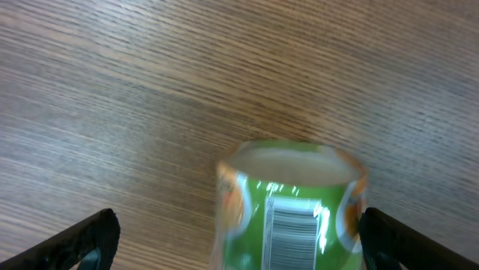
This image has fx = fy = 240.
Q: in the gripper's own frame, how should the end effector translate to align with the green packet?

Right: 1.0 centimetres, then down: 0.6 centimetres

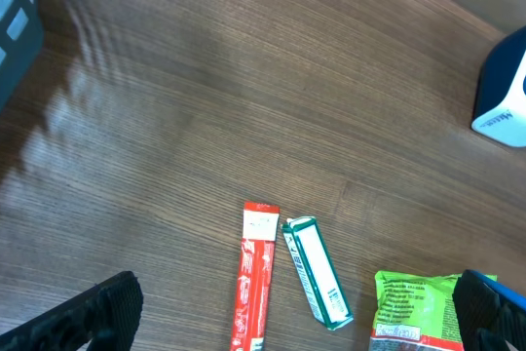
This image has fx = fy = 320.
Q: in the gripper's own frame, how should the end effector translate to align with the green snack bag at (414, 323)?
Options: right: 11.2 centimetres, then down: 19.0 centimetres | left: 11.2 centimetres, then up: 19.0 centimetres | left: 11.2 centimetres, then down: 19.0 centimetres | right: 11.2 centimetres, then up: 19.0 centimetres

right: 11.2 centimetres, then down: 19.0 centimetres

